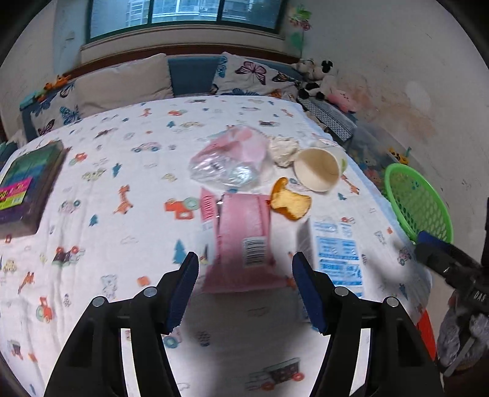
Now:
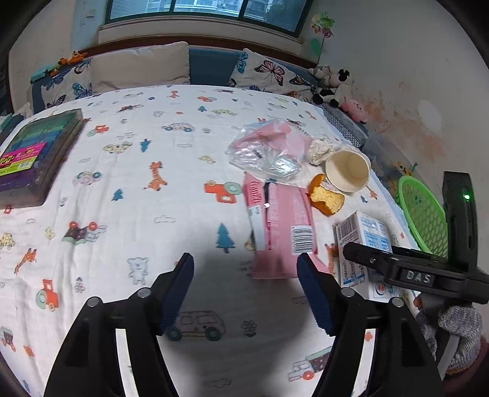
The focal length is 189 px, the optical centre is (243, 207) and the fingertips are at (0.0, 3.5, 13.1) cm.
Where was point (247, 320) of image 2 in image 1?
[200, 331]
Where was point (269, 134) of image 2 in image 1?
[224, 145]
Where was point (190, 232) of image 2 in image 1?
[150, 251]
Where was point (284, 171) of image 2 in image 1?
[241, 180]
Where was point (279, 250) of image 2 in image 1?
[229, 264]
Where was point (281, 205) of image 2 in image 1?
[232, 218]
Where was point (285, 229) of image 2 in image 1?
[236, 242]
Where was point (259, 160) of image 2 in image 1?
[216, 172]
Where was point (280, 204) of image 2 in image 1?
[231, 217]
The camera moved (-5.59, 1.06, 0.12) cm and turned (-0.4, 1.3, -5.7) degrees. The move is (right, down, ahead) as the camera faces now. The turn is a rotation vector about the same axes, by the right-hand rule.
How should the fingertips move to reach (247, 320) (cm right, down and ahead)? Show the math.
Same point in image 1: (200, 331)
Lens distortion: too large to triangulate
Estimated depth ≈ 14.0 cm
Right of the camera ≈ 0.3 cm
Down from the camera ≈ 9.6 cm
Offset = (right, down, depth) - fingertips = (0.3, 9.6, 14.0) - (0.0, 3.5, 13.1) = (0.3, 6.1, 0.9) cm
Between the fingers? no
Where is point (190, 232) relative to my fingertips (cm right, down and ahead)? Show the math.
Same point in image 1: (150, 251)
Lens distortion: too large to triangulate
Estimated depth ≈ 17.8 cm
Right of the camera ≈ -5.2 cm
Down from the camera ≈ 2.4 cm
Offset = (right, down, depth) - fingertips = (-5.2, 2.4, 17.8) - (0.0, 3.5, 13.1) = (-5.2, -1.1, 4.7) cm
Between the fingers? no
